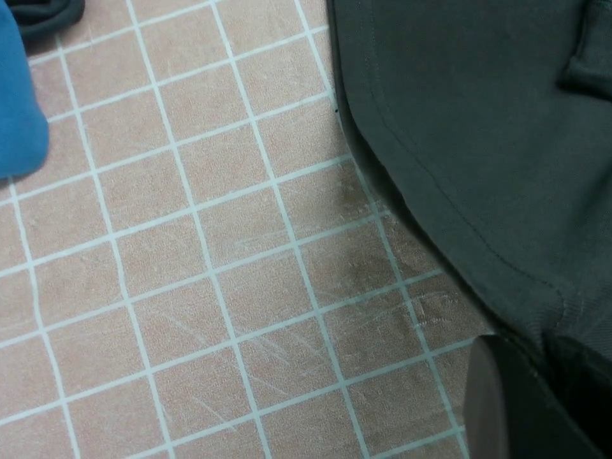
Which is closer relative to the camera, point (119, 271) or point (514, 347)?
point (514, 347)

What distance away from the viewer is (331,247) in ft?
1.030

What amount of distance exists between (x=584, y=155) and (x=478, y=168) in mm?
54

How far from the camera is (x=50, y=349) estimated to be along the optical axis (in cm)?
31.1

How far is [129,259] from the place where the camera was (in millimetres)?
319

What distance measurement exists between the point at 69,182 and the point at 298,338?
157 mm

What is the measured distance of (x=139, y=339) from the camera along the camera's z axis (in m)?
0.310

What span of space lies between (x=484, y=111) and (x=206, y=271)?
0.570 feet

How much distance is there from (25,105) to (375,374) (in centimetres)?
24.2

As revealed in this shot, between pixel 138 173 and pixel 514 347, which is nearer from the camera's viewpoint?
pixel 514 347

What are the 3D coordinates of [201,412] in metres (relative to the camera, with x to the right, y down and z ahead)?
(-0.054, 0.096, 0.300)

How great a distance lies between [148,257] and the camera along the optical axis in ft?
1.045

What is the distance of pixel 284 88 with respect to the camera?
33.4 centimetres

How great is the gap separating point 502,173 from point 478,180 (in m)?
0.013

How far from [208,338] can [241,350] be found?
1.9cm

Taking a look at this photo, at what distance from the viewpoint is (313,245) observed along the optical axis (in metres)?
0.315

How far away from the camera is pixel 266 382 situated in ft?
0.990

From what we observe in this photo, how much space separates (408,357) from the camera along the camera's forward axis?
0.300 meters

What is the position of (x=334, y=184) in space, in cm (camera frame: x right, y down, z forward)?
(1.6, -2.5, 32.1)

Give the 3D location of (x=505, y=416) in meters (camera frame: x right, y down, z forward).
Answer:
(0.031, 0.029, 0.089)
